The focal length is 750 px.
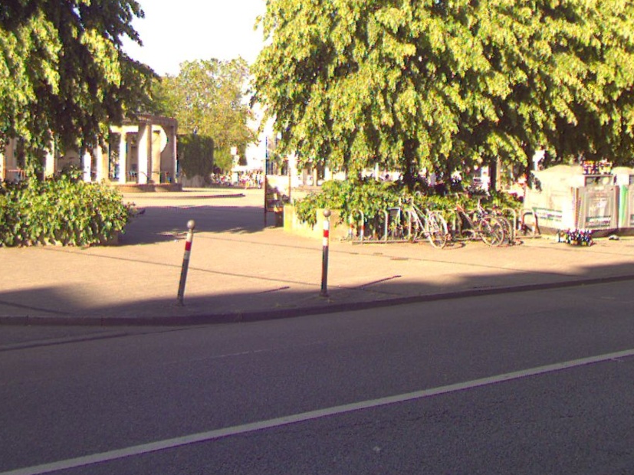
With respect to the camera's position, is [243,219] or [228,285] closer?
[228,285]

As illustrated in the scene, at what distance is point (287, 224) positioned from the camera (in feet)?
57.4

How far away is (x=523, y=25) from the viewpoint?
16260mm

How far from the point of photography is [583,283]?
11.7m

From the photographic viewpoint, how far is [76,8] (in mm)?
13873

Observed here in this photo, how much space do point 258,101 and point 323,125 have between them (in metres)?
1.50

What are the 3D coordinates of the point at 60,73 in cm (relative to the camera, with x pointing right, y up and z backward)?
(-466, 285, -1310)

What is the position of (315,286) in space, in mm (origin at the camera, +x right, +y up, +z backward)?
(-42, -603, -10045)

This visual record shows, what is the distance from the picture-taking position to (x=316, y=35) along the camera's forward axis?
1599 cm

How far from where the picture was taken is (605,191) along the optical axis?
60.0 feet

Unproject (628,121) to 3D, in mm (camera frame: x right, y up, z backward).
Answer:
(7979, 2949, -20572)

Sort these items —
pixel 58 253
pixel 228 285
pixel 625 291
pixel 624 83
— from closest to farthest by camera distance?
pixel 228 285 → pixel 625 291 → pixel 58 253 → pixel 624 83

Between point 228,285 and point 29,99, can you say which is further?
point 29,99

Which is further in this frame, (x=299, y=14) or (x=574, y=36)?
(x=574, y=36)

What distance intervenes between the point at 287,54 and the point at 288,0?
1.38 meters

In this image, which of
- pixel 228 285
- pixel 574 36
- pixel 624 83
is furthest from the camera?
pixel 624 83

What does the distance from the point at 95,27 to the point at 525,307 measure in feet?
30.0

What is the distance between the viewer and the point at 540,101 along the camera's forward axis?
18.7 m

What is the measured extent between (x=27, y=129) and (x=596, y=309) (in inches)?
390

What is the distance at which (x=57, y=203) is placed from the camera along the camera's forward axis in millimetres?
13455

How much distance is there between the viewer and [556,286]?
1111 cm

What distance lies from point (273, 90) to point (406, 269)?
633 centimetres

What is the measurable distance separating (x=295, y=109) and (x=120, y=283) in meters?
8.36
